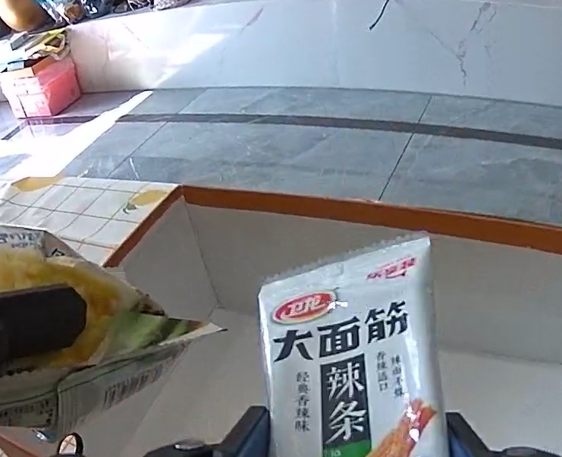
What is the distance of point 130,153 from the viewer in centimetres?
164.8

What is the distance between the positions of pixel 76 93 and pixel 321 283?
2.193m

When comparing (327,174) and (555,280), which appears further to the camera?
(327,174)

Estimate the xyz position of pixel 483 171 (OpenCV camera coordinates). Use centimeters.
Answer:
(45.7, -13.6, 123.8)

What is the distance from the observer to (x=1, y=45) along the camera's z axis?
2012mm

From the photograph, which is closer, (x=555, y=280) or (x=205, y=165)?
(x=555, y=280)

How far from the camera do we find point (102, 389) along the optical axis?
6.72 inches

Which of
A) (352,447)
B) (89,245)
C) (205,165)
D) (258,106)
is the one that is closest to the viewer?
(352,447)

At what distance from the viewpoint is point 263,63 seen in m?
1.757

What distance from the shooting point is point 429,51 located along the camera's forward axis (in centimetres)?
150.6

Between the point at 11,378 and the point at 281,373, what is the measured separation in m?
0.076

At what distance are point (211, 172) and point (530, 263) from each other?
1206 millimetres

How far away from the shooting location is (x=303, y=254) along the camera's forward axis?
37.0cm

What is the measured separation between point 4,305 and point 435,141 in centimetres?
133.7

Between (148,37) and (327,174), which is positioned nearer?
(327,174)

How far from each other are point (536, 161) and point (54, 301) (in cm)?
128.1

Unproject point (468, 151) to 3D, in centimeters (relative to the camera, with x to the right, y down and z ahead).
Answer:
(44.6, -19.2, 131.5)

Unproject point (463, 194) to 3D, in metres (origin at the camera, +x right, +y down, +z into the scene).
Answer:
(0.392, -0.077, 1.185)

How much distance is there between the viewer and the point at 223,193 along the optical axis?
0.390 metres

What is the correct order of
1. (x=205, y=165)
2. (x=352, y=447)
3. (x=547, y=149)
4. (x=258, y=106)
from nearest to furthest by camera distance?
(x=352, y=447), (x=547, y=149), (x=205, y=165), (x=258, y=106)

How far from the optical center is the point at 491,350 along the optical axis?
34.5 cm

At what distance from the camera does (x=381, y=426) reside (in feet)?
0.409

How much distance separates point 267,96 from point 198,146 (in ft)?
1.031
